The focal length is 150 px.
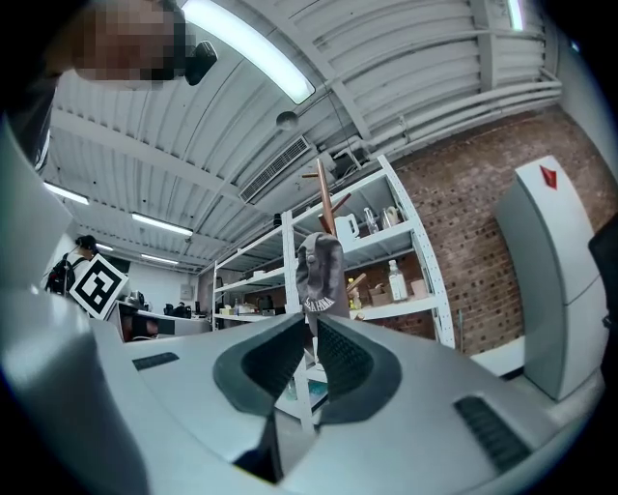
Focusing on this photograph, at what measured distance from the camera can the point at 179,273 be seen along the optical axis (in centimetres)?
456.5

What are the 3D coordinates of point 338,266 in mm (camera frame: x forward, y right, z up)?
(361, 72, -53)

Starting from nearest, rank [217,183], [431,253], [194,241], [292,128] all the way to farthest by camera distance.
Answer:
[431,253] → [292,128] → [217,183] → [194,241]

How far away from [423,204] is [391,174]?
0.724 m

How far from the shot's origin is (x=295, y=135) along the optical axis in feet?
4.962

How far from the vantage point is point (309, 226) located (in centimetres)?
150.0

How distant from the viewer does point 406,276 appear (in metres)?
1.196

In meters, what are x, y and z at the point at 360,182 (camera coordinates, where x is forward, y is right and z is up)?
(0.971, 0.365, 0.456)

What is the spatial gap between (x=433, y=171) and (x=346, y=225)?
1242 mm

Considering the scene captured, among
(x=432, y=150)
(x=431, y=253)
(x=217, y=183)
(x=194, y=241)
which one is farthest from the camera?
(x=194, y=241)

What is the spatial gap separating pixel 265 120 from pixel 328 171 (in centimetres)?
95.4

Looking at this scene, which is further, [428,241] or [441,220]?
[441,220]

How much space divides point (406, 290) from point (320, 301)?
2.125 feet

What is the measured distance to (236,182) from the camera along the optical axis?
2.048m

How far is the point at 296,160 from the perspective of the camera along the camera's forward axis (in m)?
1.583

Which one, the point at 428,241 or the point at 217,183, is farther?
the point at 217,183

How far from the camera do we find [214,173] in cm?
180.3

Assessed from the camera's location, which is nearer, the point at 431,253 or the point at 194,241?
the point at 431,253

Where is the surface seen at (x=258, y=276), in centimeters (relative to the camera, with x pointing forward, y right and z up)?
(148.9, -55.1, -32.5)

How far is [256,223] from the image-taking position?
10.329 feet

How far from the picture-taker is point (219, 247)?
377.3 centimetres

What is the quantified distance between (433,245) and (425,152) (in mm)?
1110

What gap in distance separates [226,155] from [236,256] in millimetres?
1416
